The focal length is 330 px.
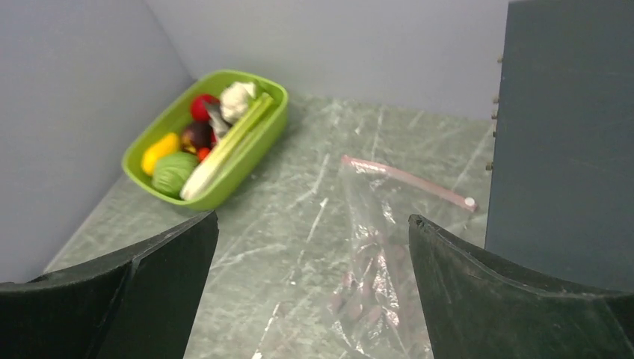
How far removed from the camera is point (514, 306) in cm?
6.6

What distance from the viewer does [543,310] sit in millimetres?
57

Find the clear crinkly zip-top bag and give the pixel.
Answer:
(374, 239)

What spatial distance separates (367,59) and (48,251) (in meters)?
0.830

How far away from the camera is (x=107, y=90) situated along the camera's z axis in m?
0.766

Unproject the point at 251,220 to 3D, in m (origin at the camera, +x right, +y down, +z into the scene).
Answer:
(-0.144, 0.085, 0.655)

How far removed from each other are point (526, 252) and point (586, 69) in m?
0.203

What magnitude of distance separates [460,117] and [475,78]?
0.102 metres

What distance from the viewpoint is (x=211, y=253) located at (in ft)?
0.463

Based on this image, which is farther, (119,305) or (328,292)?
(328,292)

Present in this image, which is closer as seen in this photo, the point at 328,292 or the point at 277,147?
the point at 328,292

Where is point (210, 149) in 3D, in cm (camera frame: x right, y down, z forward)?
(-26.2, -6.5, 75.4)

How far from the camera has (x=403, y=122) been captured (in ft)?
2.352

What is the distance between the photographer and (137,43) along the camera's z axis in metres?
0.807

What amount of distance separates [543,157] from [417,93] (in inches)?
17.37

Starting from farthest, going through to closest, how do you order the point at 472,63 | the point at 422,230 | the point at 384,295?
the point at 472,63 > the point at 384,295 > the point at 422,230

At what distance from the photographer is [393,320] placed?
1.645 feet

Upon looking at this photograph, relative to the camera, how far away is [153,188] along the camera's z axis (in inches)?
27.40
